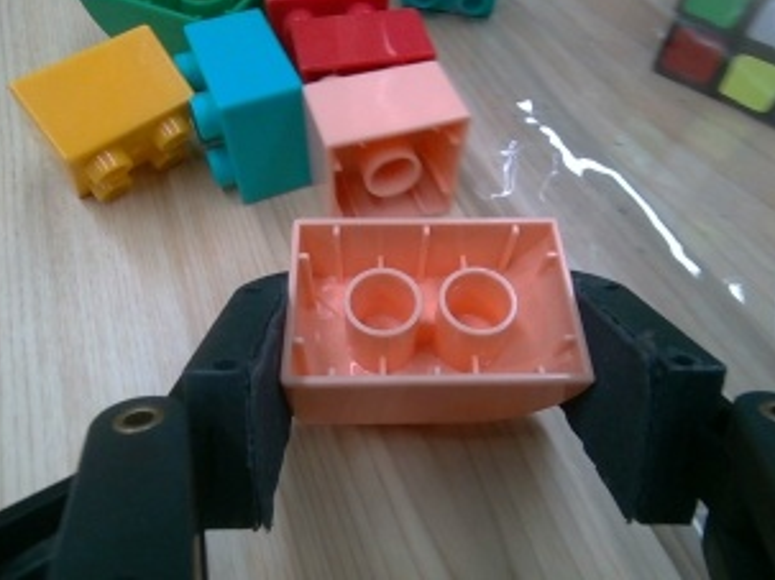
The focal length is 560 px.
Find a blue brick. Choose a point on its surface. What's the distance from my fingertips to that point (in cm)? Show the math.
Where the fingertips would meet: pixel (421, 306), depth ≈ 11.2 cm
Blue brick: pixel (236, 70), depth ≈ 12.1 cm
Forward = object depth − fingertip depth = 12.1 − 11.2 = 0.9 cm
Right of the fingertips ≈ -4.0 cm
Down from the fingertips ≈ -5.1 cm
Distance = √(forward² + right² + down²) = √(0.9² + (-4.0)² + (-5.1)²) = 6.5 cm
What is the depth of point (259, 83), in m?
0.12
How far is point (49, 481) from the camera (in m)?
0.10
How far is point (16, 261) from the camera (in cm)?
13.1
